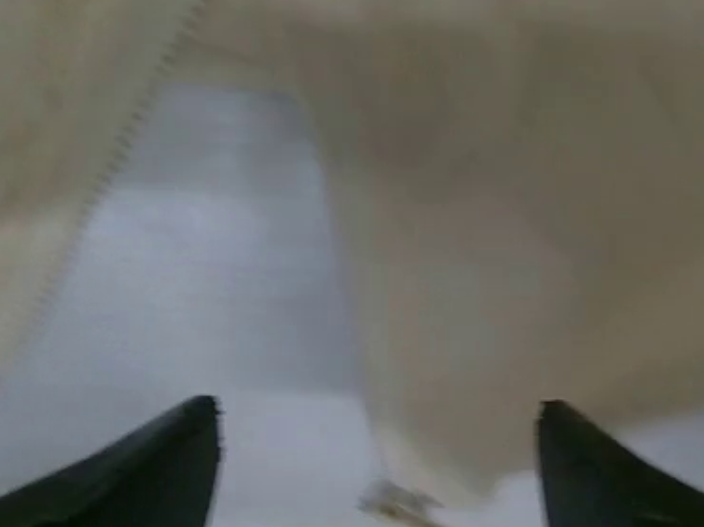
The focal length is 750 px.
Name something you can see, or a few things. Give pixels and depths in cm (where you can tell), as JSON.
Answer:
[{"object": "thin cord", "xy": [446, 526]}, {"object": "jacket", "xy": [465, 383], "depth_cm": 19.7}]

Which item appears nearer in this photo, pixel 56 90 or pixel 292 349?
pixel 56 90

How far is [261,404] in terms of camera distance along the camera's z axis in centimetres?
20.6

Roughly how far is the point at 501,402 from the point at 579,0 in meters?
0.105

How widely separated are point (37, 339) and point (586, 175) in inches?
5.64

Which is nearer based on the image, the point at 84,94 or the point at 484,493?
the point at 84,94

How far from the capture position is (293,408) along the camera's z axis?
0.206 m

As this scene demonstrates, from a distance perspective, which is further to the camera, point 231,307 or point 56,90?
point 231,307

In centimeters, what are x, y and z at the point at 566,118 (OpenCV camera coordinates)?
(4.4, -3.0, 15.4)

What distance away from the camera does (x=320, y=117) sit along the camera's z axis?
0.521ft

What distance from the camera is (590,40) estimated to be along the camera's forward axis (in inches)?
5.72

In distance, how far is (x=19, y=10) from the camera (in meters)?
0.151

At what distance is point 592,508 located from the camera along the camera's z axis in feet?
0.327

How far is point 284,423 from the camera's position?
0.687 feet

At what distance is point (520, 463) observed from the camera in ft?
0.698

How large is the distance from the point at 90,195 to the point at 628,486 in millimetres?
131

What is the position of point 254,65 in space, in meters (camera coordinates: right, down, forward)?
(-0.019, -0.039, 0.154)

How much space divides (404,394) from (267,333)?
0.041 meters
